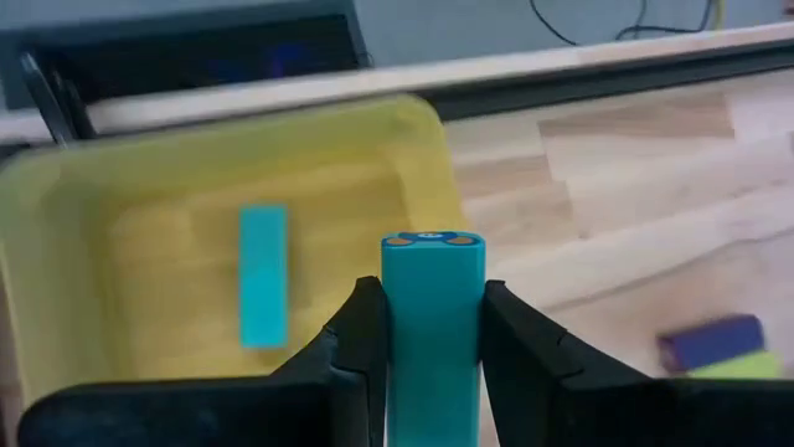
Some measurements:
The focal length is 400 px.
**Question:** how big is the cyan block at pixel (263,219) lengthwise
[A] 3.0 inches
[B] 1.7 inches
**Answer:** A

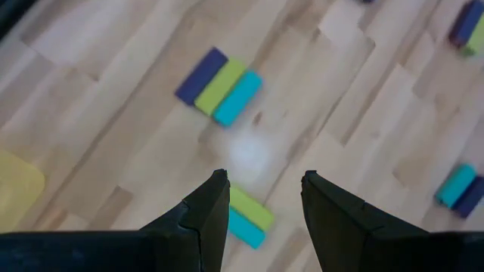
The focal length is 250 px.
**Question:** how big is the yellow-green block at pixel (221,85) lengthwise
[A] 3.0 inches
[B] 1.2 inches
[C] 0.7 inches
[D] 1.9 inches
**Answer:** A

